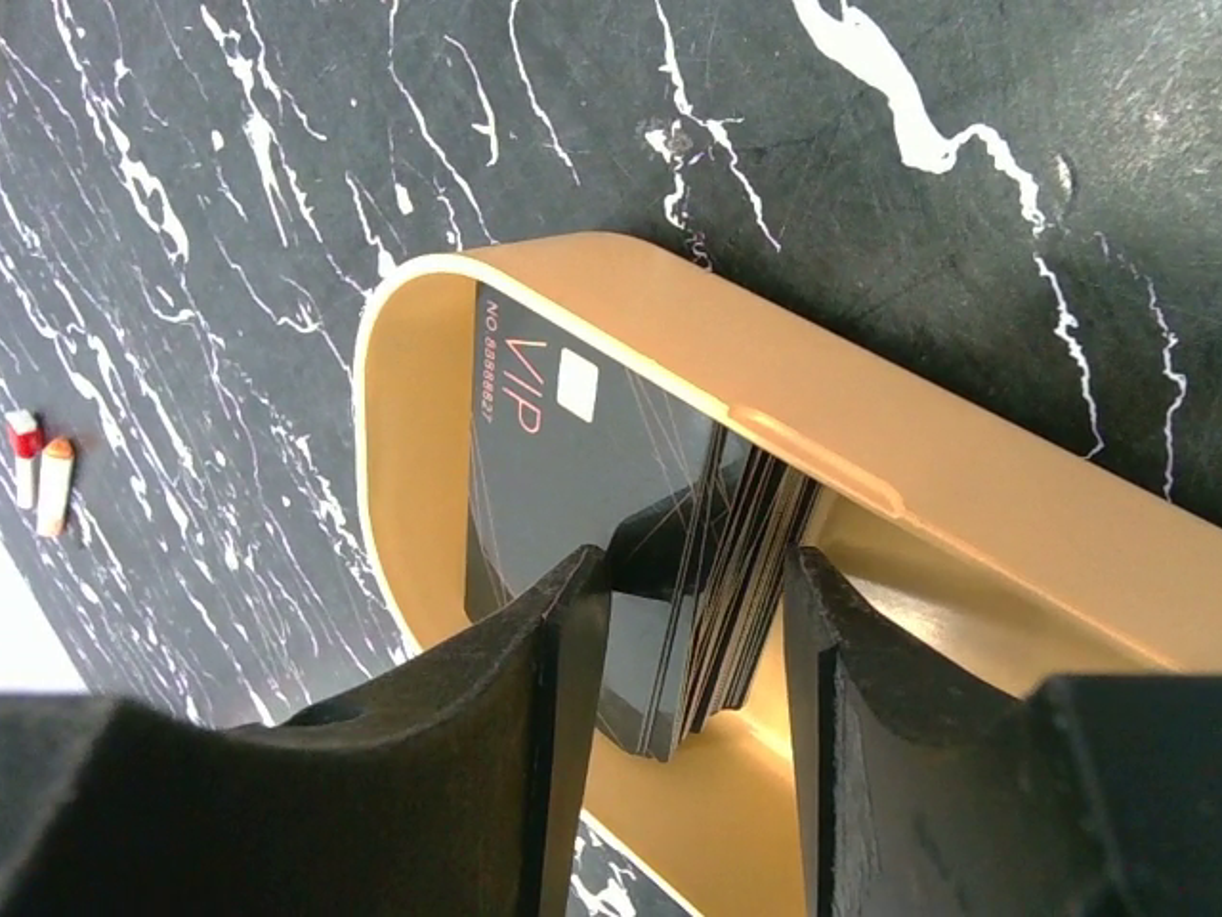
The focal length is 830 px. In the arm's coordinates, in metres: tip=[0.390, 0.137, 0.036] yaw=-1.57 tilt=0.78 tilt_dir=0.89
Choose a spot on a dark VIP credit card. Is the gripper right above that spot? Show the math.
Dark VIP credit card: at (608, 469)
Going straight down, the gripper lands at: (692, 565)
Offset right in the image ≈ -0.012 m
Offset up in the image ≈ 0.018 m
Image right, in the arm's axes = (cos(yaw), sin(yaw)) = (cos(-1.57), sin(-1.57)) = (0.001, -1.000)
Image up, in the arm's axes = (-sin(yaw), cos(yaw)) = (1.000, 0.001)
Move = offset right * image right + offset up * image up = -0.012 * (0.001, -1.000) + 0.018 * (1.000, 0.001) = (0.018, 0.012) m
Goal = tip + move = (0.390, 0.137) + (0.018, 0.012) = (0.408, 0.149) m
Length of the move = sqrt(0.018^2 + 0.012^2) = 0.022 m
Lined up (within 0.02 m)? 0.022 >= 0.02, so no
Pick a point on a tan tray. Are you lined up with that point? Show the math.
Tan tray: at (1018, 554)
Going straight down, the gripper lands at: (692, 565)
Offset right in the image ≈ 0.061 m
Offset up in the image ≈ 0.030 m
Image right, in the arm's axes = (cos(yaw), sin(yaw)) = (cos(-1.57), sin(-1.57)) = (0.001, -1.000)
Image up, in the arm's axes = (-sin(yaw), cos(yaw)) = (1.000, 0.001)
Move = offset right * image right + offset up * image up = 0.061 * (0.001, -1.000) + 0.030 * (1.000, 0.001) = (0.030, -0.061) m
Goal = tip + move = (0.390, 0.137) + (0.030, -0.061) = (0.420, 0.076) m
Length of the move = sqrt(0.030^2 + (-0.061)^2) = 0.068 m
Lined up (within 0.02 m)? 0.068 >= 0.02, so no
